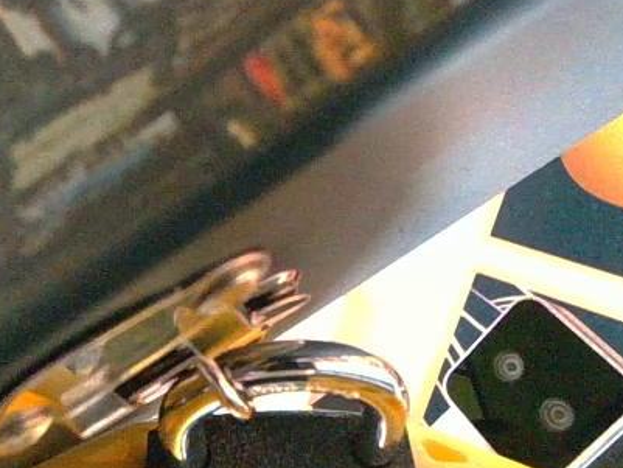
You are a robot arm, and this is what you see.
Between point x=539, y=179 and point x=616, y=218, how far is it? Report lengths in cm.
8.3 centimeters.

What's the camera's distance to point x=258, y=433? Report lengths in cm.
7.1 centimeters.

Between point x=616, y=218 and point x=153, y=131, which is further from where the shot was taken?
Point x=616, y=218.

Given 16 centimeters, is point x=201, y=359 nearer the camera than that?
Yep.

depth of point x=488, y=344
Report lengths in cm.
18.8 centimeters.

